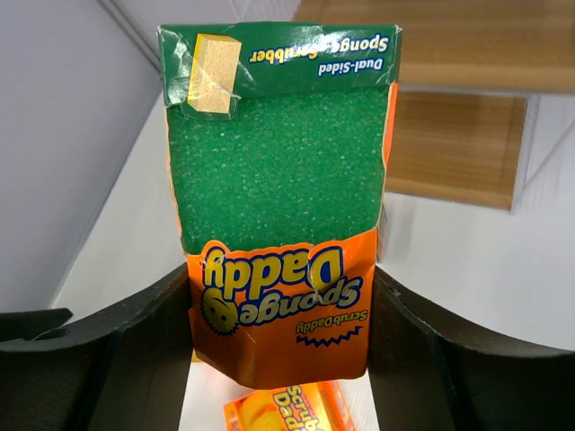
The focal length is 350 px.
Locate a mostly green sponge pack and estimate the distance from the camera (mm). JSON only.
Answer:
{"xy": [280, 162], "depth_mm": 104}

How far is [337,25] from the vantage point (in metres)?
0.10

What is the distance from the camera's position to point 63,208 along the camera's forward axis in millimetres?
730

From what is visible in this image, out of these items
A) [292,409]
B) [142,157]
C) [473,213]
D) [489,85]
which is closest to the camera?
[489,85]

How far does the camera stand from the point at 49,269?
0.73 metres

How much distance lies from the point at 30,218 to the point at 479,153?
0.81 meters

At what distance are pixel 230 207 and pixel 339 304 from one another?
48 millimetres

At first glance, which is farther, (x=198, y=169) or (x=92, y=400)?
(x=198, y=169)

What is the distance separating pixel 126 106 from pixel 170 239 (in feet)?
1.25

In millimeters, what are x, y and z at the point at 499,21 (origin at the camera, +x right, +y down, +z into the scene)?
(194, -181, 319)

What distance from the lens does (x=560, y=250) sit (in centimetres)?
45.5

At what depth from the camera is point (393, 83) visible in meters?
0.10

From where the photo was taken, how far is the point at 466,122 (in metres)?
0.55

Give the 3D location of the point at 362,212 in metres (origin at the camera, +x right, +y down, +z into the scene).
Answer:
(0.023, -0.002, 0.109)

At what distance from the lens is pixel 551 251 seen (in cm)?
45.7

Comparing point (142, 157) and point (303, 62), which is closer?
point (303, 62)

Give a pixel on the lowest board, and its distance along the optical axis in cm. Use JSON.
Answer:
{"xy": [458, 148], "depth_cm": 53.6}

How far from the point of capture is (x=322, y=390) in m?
0.45
